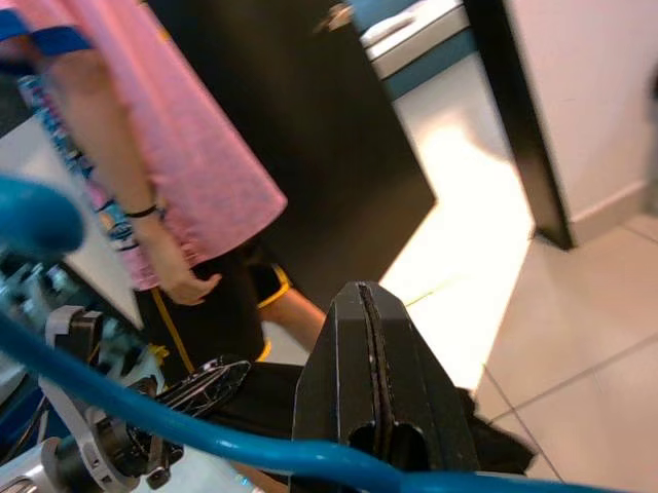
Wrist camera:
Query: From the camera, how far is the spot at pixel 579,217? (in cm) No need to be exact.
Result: about 111 cm
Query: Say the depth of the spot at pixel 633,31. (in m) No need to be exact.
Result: about 0.93 m
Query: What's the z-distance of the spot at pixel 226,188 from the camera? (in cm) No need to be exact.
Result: about 71 cm
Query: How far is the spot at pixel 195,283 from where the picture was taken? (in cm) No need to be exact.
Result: about 71 cm
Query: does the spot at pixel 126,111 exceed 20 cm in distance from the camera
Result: yep
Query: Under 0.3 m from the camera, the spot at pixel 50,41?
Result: nope
